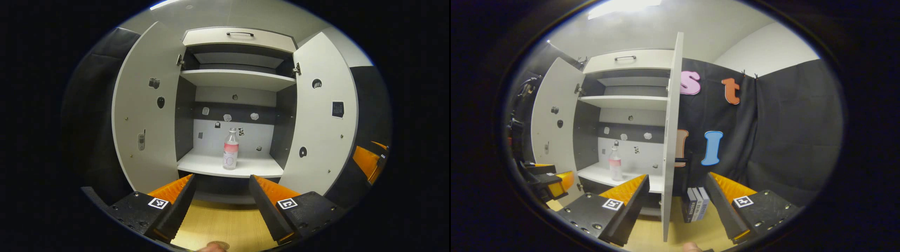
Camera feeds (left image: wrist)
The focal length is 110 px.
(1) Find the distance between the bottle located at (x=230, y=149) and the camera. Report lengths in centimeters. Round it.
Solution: 43 centimeters
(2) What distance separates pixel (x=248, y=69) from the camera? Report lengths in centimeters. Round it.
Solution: 57 centimeters
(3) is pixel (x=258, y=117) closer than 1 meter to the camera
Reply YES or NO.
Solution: YES
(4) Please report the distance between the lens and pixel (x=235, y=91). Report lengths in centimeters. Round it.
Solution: 62 centimeters
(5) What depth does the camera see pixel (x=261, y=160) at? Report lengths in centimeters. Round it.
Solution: 54 centimeters
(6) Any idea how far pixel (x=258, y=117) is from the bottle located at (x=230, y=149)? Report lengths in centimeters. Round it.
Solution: 31 centimeters
